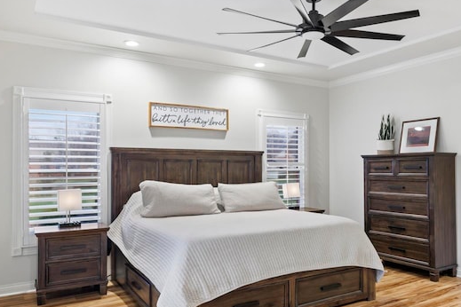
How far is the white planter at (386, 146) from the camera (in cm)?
509.0
